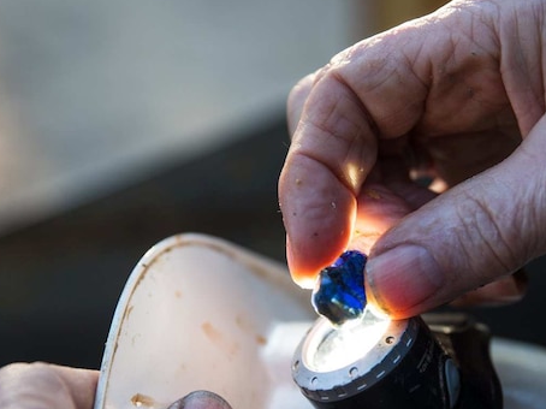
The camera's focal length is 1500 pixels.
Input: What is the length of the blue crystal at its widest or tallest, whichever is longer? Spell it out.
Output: two centimetres
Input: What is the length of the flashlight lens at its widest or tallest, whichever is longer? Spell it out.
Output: three centimetres
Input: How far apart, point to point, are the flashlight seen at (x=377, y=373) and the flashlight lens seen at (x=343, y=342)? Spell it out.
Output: three centimetres
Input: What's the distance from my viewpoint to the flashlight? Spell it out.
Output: forty centimetres
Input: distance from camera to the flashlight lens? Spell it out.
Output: forty-three centimetres
